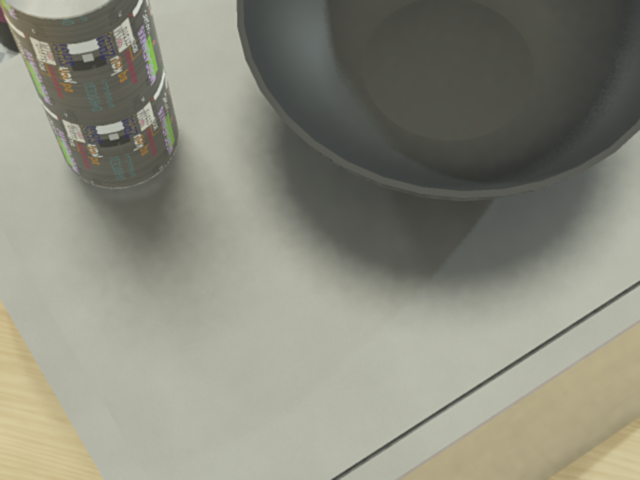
**How far apart are the surface at (638,395) and the surface at (164,471) in real space, point to point (centimetres)? Leave out the unit.**
33.2

**Which is nearest the camera out of the surface at (638,395) and the surface at (542,318)?**
surface at (542,318)

**what is distance of the surface at (506,477) to the camera
Use centimetres. Leave out the unit.**
64.5

**What's the spatial distance between the surface at (180,141) and the surface at (542,318) (centimetres)? Leave out the unit.**
18.0

